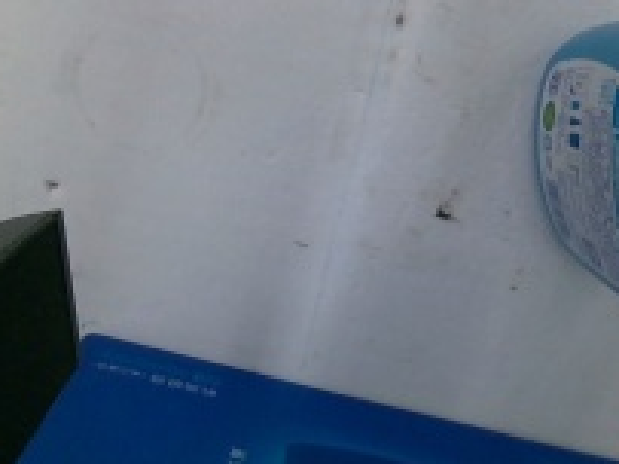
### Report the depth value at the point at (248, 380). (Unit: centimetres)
27.3 centimetres

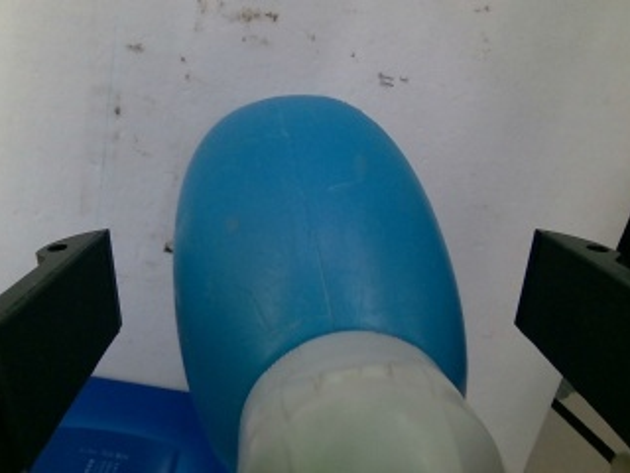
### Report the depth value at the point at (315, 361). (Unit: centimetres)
5.5 centimetres

